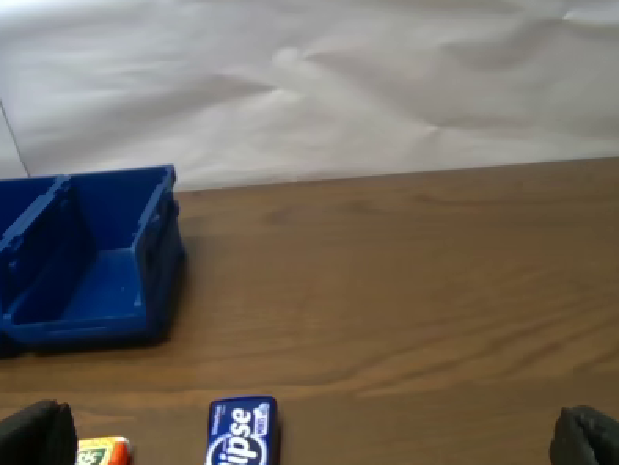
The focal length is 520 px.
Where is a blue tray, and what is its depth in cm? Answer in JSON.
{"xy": [30, 259], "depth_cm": 37.8}
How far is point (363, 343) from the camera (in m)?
0.368
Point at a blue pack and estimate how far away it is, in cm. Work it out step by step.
Position in the image: (244, 434)
Endpoints: (204, 460), (276, 461)
Size in the image = √((276 - 204)² + (461 - 460)²) = 72 px
Physical size ≈ 3.6 cm
Distance from the camera = focal length · physical size / size in the image = 520 · 3.6 / 72 = 26.0 cm
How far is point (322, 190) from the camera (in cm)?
60.2
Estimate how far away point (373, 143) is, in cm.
60.4
